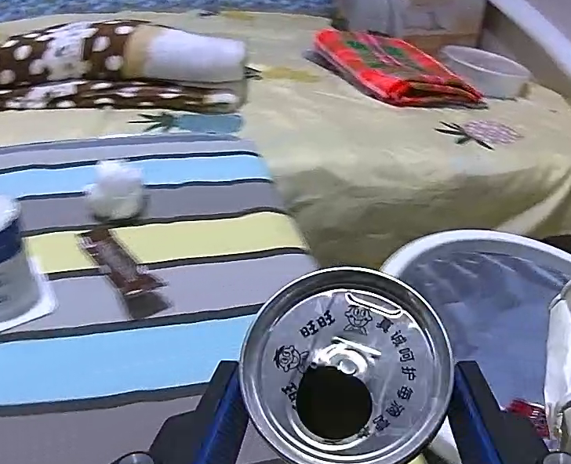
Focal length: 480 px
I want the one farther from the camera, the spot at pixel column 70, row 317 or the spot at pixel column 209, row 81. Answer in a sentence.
Given the spot at pixel column 70, row 317 and the spot at pixel column 209, row 81, the farther one from the lens is the spot at pixel column 209, row 81.
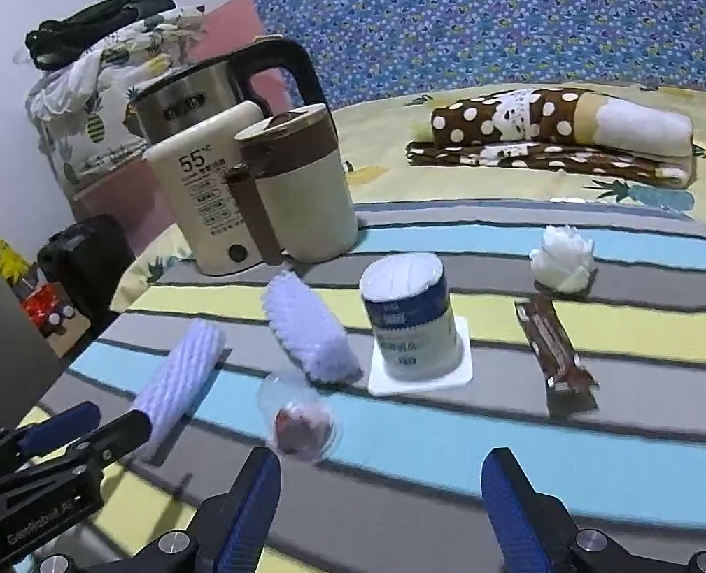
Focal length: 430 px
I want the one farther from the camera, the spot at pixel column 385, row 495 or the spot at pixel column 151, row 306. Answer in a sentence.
Given the spot at pixel column 385, row 495 and the spot at pixel column 151, row 306, the farther one from the lens is the spot at pixel column 151, row 306.
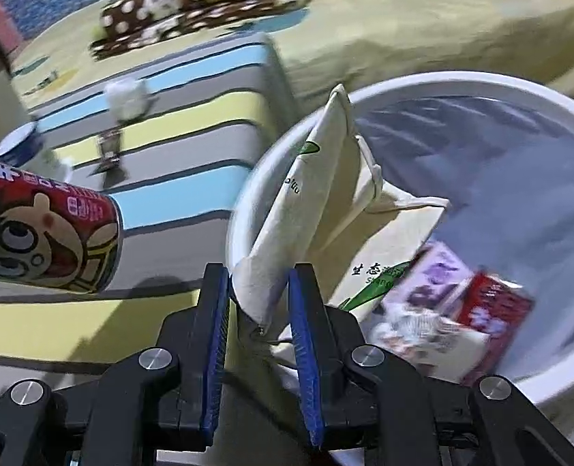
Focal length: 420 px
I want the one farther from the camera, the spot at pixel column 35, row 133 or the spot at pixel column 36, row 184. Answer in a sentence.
Given the spot at pixel column 35, row 133 and the spot at pixel column 36, row 184, the farther one from the lens is the spot at pixel column 35, row 133.
